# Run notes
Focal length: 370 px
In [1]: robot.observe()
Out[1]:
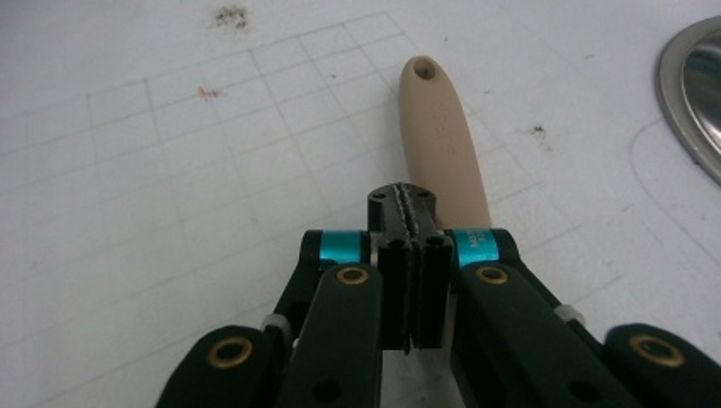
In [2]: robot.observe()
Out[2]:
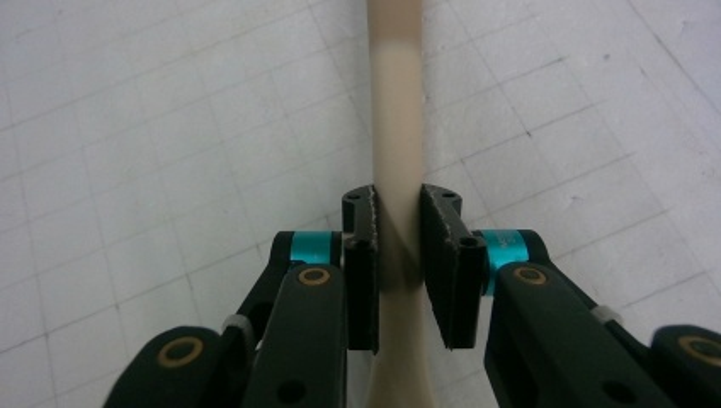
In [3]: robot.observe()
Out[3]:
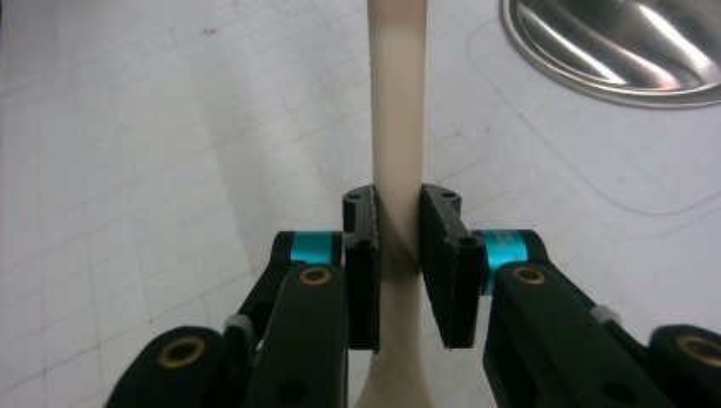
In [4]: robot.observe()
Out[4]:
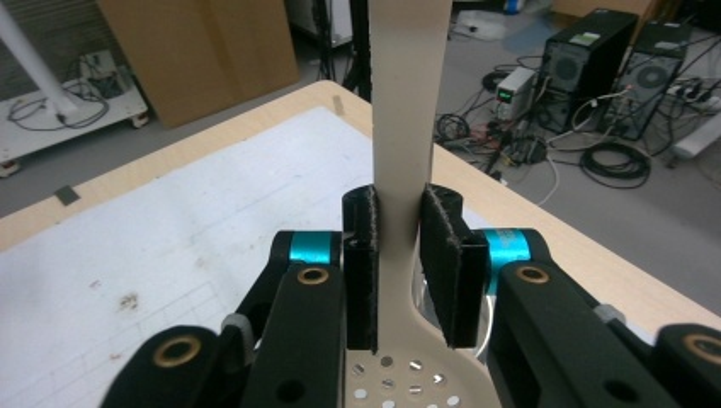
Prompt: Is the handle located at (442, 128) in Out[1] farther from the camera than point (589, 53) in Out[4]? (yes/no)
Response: No

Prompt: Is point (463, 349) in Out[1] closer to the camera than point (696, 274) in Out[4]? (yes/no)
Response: Yes

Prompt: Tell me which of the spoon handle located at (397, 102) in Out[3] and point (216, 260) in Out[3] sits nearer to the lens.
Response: The spoon handle located at (397, 102) in Out[3]

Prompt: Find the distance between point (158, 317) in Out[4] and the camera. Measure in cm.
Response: 34.7 centimetres

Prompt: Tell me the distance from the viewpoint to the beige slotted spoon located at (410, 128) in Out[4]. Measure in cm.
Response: 9.3 centimetres

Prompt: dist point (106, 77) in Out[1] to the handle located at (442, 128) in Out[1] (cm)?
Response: 15.4 centimetres

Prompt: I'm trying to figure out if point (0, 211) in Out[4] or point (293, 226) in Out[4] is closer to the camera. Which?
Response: Point (293, 226) in Out[4]

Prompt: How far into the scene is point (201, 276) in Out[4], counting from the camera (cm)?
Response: 37.6 centimetres

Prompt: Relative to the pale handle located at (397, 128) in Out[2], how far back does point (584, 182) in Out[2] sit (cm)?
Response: 2.1 centimetres

